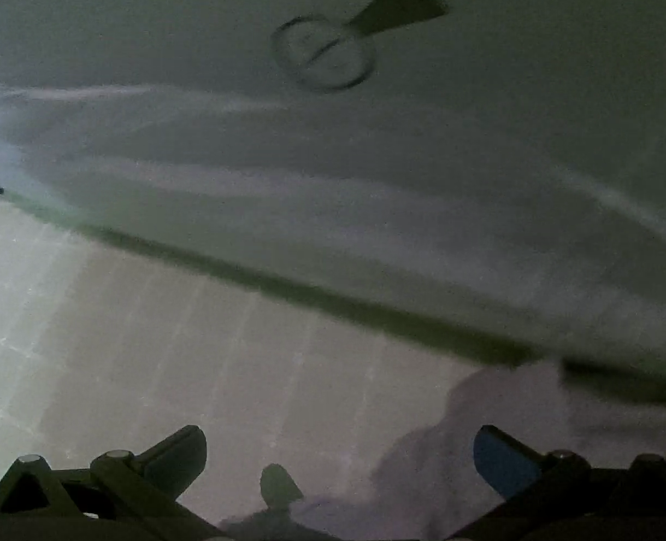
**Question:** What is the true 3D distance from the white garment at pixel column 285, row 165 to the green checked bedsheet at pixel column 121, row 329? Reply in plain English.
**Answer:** Just about 16.2 centimeters.

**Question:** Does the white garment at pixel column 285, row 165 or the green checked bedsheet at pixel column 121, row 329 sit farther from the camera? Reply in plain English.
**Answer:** The green checked bedsheet, I'd say.

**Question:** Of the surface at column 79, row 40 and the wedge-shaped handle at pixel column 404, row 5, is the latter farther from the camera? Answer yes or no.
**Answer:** no

